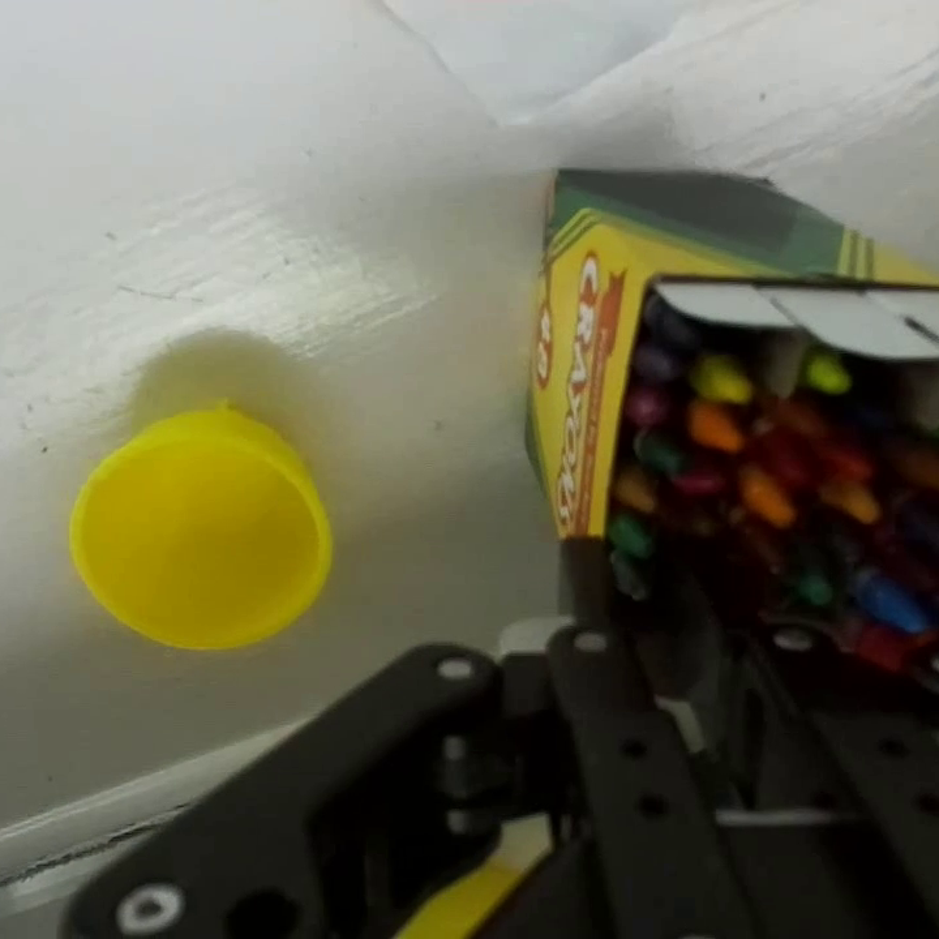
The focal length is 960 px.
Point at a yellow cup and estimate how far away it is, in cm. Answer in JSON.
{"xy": [202, 532], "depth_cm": 25.4}
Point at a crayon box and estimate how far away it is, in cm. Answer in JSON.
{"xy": [584, 378], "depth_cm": 19.1}
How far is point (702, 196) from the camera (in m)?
0.21
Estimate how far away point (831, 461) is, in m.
0.15
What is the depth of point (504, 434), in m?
0.26
